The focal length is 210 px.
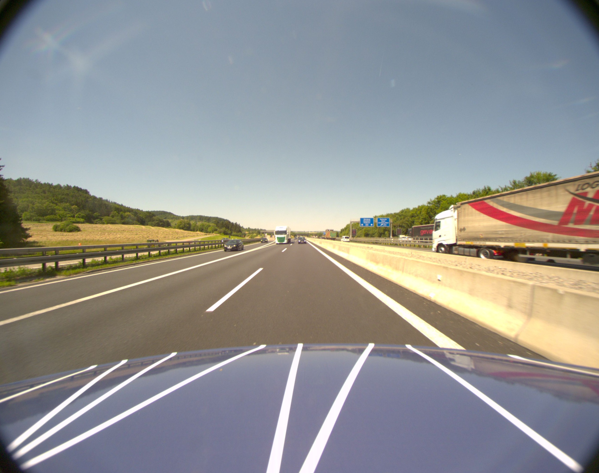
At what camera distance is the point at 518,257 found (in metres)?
11.3

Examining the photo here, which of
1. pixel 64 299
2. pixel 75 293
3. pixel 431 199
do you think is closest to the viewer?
pixel 64 299

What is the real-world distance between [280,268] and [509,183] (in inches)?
2365

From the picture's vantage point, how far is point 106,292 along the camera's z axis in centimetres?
697

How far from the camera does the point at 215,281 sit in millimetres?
8150

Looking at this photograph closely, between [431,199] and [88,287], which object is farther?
[431,199]

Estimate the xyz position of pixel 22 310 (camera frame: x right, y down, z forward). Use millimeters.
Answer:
(-7175, 1842, 5427)

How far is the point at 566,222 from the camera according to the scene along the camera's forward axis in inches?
354

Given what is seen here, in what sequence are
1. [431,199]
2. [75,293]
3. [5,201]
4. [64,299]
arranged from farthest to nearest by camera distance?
1. [431,199]
2. [5,201]
3. [75,293]
4. [64,299]

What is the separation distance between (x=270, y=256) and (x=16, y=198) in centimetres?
5509

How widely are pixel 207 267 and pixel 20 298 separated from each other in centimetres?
658

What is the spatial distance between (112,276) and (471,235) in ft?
68.8

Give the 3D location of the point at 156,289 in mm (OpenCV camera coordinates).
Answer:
(-4853, 1724, 7096)

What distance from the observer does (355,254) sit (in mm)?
11881

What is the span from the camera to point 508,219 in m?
11.5

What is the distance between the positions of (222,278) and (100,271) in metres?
8.15

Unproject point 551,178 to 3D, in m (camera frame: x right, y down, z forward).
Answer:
(46.03, -11.05, 38.55)

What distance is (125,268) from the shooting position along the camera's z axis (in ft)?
43.1

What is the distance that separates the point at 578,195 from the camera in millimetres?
8595

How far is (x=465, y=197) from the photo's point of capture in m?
55.4

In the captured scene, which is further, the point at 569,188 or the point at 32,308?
the point at 569,188

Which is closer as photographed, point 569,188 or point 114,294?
point 114,294

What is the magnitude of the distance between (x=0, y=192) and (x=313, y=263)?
5737cm
